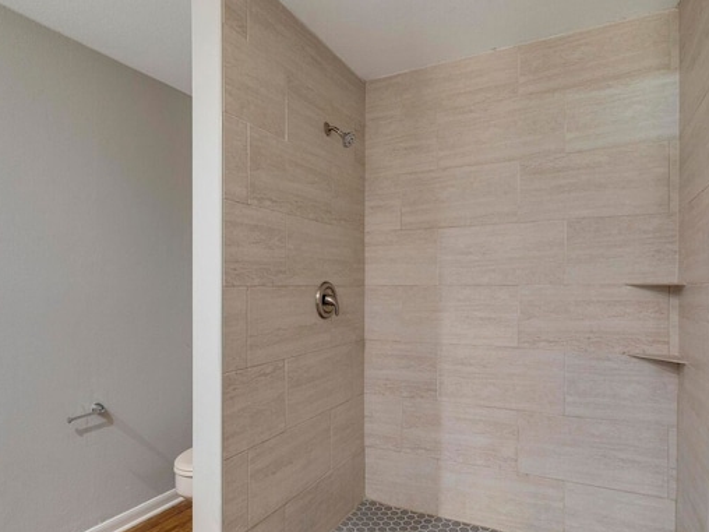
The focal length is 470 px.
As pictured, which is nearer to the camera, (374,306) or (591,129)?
(591,129)

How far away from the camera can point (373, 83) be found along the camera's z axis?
2541mm

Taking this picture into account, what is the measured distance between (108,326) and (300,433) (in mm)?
1181

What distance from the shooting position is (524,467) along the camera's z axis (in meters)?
2.07

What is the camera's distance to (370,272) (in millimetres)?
2479

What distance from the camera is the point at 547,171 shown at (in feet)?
6.86

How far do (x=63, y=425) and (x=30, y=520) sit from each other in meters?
0.40

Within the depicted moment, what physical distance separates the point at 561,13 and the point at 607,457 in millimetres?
1851

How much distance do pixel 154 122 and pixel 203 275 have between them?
1486 mm

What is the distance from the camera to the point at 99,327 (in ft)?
7.61

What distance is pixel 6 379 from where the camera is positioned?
193 centimetres

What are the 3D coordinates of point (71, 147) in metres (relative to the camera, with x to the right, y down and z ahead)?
(-1.33, -0.55, 2.24)

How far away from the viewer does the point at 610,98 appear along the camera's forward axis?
6.55ft

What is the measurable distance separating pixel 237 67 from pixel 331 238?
82 centimetres

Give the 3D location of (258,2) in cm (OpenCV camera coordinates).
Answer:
(-35, -97, 178)

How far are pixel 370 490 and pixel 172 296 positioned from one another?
1.57 meters

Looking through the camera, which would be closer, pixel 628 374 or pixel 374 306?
pixel 628 374

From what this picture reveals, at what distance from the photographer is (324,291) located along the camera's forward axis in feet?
6.85

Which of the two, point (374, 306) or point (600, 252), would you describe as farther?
point (374, 306)

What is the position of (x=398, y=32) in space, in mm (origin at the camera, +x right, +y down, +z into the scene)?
(194, -1018, 2101)

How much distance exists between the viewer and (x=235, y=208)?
1611mm
